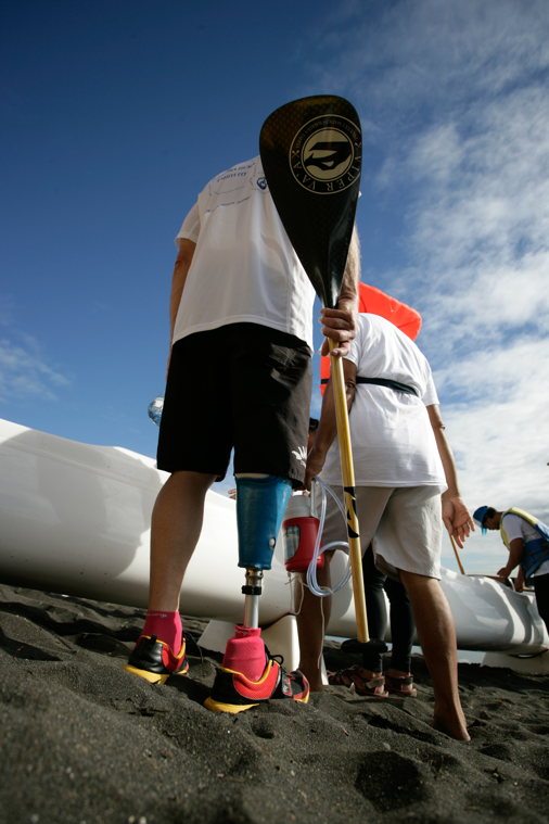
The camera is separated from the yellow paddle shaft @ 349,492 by 1.31 m.
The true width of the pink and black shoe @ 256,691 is 0.10 m.
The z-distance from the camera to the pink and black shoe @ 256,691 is 1.11 m.
